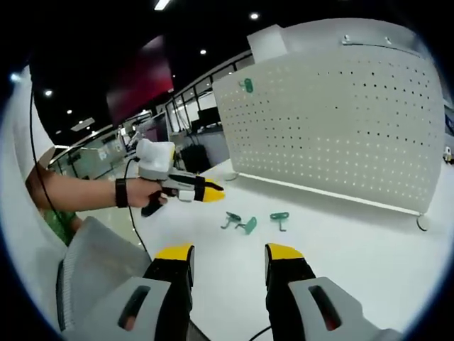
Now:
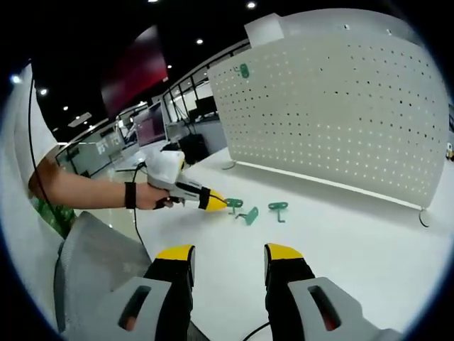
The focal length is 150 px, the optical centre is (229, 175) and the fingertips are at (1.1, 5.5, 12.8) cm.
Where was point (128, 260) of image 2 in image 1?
[130, 264]
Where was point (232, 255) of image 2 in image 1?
[232, 262]
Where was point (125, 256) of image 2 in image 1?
[127, 261]
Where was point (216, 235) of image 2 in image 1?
[216, 243]
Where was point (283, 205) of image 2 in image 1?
[284, 215]
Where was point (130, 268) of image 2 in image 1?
[132, 271]
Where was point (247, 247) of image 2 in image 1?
[247, 255]
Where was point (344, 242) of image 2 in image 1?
[343, 249]
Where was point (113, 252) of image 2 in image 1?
[115, 256]
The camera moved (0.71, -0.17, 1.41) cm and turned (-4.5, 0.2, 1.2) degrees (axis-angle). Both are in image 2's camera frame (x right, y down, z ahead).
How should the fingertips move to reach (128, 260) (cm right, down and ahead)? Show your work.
In image 1: (130, 264)
Lens distortion: too large to triangulate
Depth ≈ 21.5 cm
Right of the camera ≈ -20.5 cm
Down from the camera ≈ 17.1 cm
From the fingertips = (right, down, depth) − fingertips = (-20.5, 17.1, 21.5) − (1.1, 5.5, 12.8) = (-21.6, 11.6, 8.7) cm
Between the fingers? no
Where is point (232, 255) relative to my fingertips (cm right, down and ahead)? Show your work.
In image 1: (232, 262)
Lens distortion: too large to triangulate
Depth ≈ 24.6 cm
Right of the camera ≈ 0.5 cm
Down from the camera ≈ 14.5 cm
From the fingertips = (right, down, depth) − fingertips = (0.5, 14.5, 24.6) − (1.1, 5.5, 12.8) = (-0.6, 9.0, 11.8) cm
Between the fingers? no
